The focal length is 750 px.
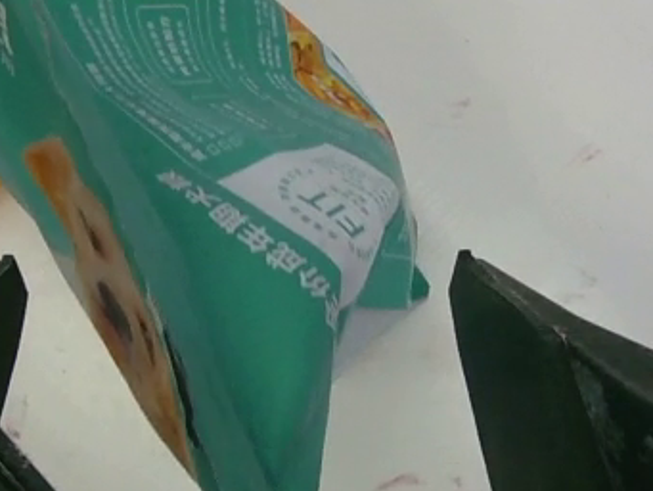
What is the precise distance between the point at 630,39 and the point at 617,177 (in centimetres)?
9.1

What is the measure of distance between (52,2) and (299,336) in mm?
120

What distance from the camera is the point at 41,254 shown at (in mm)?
485

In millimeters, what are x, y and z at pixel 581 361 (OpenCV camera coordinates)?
(31, 14, 97)

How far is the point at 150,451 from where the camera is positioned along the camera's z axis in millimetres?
476

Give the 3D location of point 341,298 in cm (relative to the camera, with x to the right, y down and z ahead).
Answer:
(0.4, 1.3, 19.2)

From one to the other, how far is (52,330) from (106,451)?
0.275ft

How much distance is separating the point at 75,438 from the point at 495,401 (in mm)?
406

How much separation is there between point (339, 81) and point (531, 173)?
0.618 feet

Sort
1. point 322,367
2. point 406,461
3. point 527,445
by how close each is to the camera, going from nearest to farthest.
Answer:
1. point 527,445
2. point 322,367
3. point 406,461

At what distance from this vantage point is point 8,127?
23.1cm

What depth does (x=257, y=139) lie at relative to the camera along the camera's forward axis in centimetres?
22.7

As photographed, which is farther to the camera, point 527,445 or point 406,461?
point 406,461

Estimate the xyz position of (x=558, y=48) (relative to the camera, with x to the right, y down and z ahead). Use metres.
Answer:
(0.149, -0.127, 0.488)

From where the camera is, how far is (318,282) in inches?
7.05

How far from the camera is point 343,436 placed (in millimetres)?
474

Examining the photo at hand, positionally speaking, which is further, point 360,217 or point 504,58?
point 504,58

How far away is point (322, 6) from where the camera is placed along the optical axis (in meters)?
0.49

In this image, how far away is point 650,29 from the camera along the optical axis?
487 mm

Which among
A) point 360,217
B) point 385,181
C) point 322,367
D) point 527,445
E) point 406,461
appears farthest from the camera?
point 406,461

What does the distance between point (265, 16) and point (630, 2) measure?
0.30 m

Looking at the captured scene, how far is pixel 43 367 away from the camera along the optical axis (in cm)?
48.1
